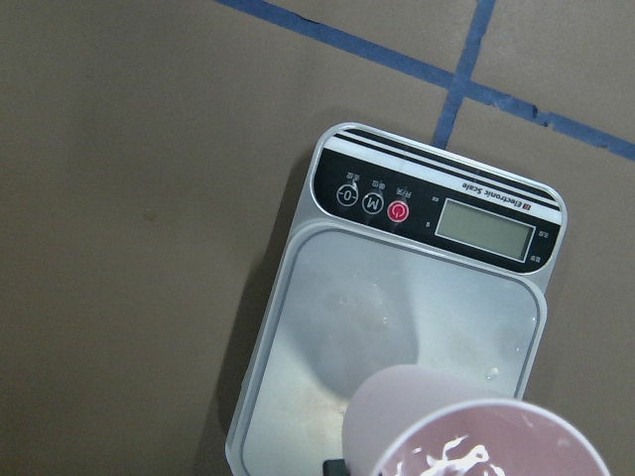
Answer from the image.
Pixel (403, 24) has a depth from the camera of 26.4 cm.
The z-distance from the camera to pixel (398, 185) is 25.2 cm.
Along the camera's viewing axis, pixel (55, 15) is 24.9 cm out.
